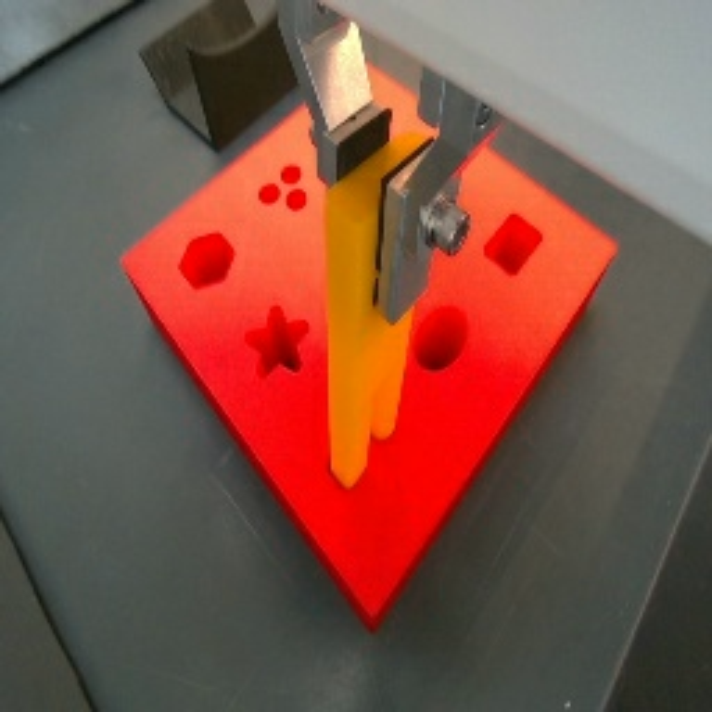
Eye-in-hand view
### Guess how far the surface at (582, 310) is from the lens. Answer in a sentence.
From the viewpoint of this photo, the surface at (582, 310) is 29.1 centimeters away.

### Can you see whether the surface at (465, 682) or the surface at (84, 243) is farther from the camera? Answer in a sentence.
Seen from the camera, of the surface at (465, 682) and the surface at (84, 243) the further one is the surface at (84, 243).

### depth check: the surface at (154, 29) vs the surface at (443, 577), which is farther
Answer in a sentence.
Of the surface at (154, 29) and the surface at (443, 577), the camera is farther from the surface at (154, 29).

